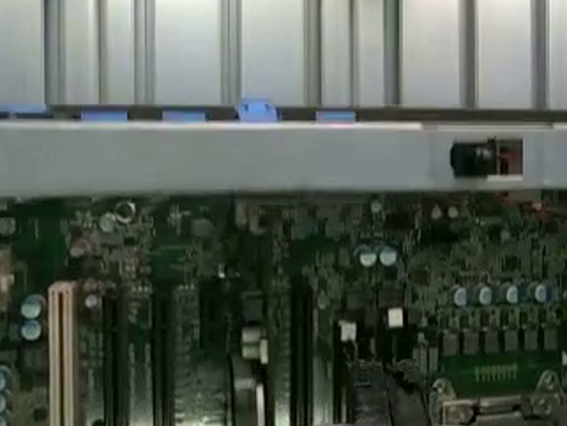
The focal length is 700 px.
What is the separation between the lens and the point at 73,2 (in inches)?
12.71

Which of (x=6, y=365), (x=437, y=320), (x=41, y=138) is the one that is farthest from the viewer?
(x=437, y=320)

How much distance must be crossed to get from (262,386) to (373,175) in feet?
0.583

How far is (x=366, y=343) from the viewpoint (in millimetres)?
323

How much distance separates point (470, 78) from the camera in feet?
1.133

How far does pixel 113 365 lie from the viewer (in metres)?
0.315

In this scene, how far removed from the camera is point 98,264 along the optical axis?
0.312 m

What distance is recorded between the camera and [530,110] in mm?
330

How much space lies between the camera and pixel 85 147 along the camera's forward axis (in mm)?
163

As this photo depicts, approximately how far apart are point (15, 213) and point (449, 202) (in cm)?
19.2

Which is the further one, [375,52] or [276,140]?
[375,52]

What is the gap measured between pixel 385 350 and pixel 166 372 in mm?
99

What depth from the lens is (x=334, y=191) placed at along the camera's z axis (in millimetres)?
173

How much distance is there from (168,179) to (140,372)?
0.174 metres

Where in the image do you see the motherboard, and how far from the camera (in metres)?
(493, 287), 0.331 metres

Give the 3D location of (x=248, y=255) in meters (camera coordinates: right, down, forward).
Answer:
(-0.015, 0.019, 0.319)

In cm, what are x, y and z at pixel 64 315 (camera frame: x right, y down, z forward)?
(-9.0, 4.2, 30.2)

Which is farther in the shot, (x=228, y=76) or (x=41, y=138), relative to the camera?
(x=228, y=76)
